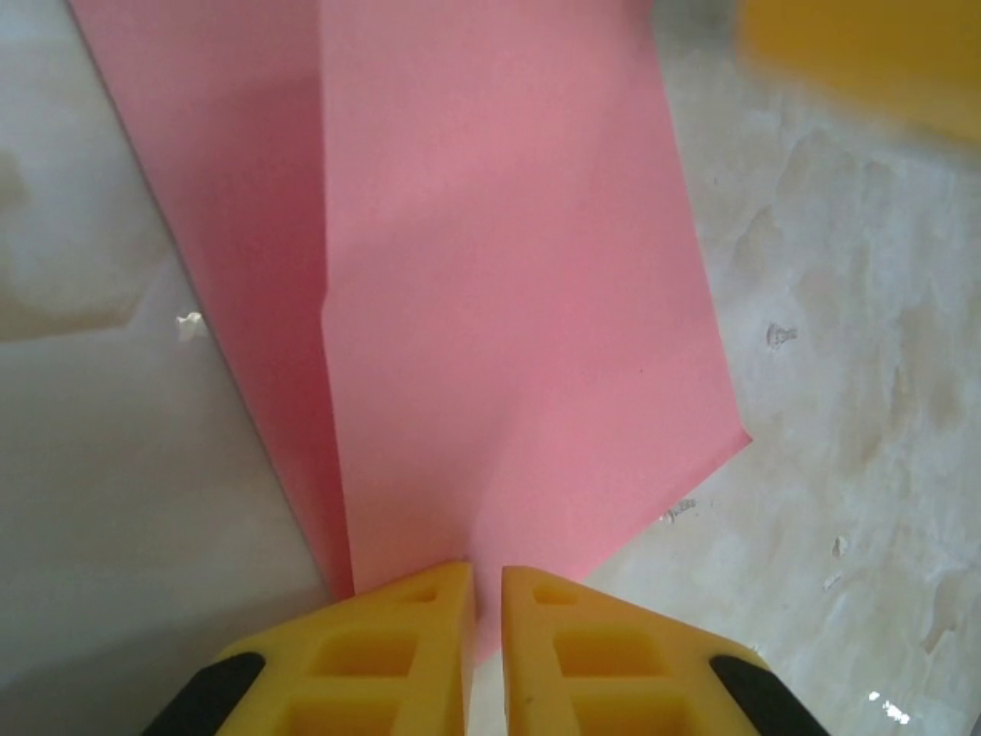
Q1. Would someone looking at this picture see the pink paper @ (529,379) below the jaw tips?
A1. No.

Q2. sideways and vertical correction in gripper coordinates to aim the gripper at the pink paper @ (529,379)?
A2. The in-plane displacement from the gripper axis to the pink paper @ (529,379) amounts to 7 mm right and 27 mm up.

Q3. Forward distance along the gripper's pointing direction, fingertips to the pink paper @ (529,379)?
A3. The approach depth from the fingertips to the pink paper @ (529,379) is about 21 mm.

